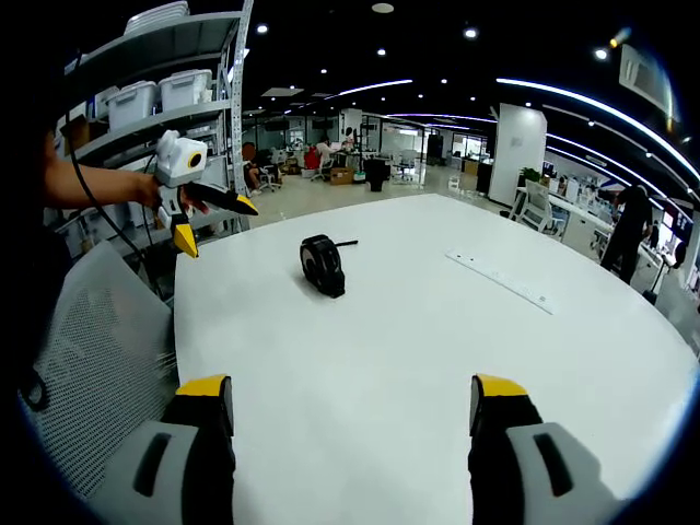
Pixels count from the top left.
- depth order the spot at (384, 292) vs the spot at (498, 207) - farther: the spot at (498, 207)
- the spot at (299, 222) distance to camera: 68.6 centimetres
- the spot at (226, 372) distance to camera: 24.3 centimetres
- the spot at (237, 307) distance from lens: 35.1 centimetres
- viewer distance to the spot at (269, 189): 435.6 centimetres
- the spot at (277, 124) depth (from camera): 507.2 centimetres
